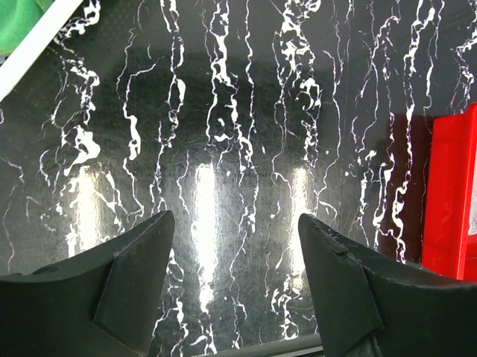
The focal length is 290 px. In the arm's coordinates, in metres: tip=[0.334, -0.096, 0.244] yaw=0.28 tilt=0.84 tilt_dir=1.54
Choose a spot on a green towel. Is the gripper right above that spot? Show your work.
Green towel: pixel (20, 15)
Going straight down, the gripper lands at: (178, 182)
Error right in the picture ~ -0.150 m
Error up in the picture ~ 0.162 m
Picture right, in the arm's axes = (cos(yaw), sin(yaw)) = (cos(0.28), sin(0.28)) = (0.961, 0.276)
Picture up, in the arm's axes = (-sin(yaw), cos(yaw)) = (-0.276, 0.961)
Move = error right * picture right + error up * picture up = -0.150 * (0.961, 0.276) + 0.162 * (-0.276, 0.961) = (-0.189, 0.114) m
Goal = tip + move = (0.334, -0.096) + (-0.189, 0.114) = (0.145, 0.018) m
Distance to move = sqrt((-0.189)**2 + 0.114**2) = 0.221 m
Lined up (within 0.02 m)? 0.221 >= 0.02, so no
